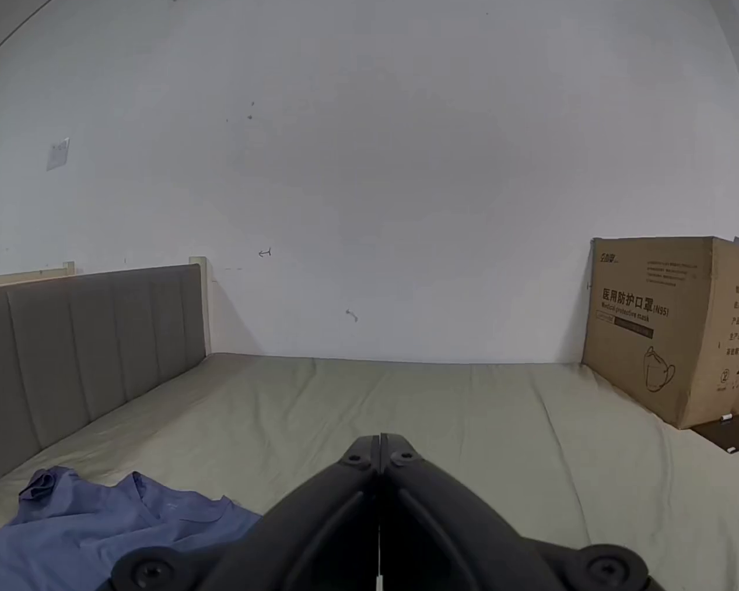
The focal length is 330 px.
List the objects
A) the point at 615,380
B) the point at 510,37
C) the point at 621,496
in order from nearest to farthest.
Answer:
the point at 621,496, the point at 615,380, the point at 510,37

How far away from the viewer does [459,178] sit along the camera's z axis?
1.120 metres

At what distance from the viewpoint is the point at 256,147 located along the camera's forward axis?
1.160 meters

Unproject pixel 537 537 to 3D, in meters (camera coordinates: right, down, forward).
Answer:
(0.242, 0.351, 0.354)

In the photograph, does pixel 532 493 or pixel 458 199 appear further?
pixel 458 199

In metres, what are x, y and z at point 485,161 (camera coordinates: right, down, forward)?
(0.421, -0.493, 1.102)

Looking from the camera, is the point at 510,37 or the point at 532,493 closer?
the point at 532,493

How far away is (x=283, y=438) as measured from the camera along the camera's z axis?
0.654 metres

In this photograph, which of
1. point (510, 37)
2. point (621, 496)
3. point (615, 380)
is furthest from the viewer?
point (510, 37)

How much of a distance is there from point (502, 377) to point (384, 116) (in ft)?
3.331

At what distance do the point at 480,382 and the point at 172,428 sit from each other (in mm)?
878

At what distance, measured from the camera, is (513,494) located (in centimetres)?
46.2

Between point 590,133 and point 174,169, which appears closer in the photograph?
point 590,133

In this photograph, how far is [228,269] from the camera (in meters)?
1.225

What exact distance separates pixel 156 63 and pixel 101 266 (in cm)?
102.0

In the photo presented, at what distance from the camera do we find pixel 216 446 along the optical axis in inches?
23.44

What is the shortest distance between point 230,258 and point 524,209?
1.127 metres

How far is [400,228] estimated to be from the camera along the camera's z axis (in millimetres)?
1160

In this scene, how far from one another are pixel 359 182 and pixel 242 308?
2.154 ft

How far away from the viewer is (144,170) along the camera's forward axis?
1.193m

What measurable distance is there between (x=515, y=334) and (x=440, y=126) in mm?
827

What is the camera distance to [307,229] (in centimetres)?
118.6

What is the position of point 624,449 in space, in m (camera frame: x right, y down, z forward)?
(0.560, 0.338, 0.533)
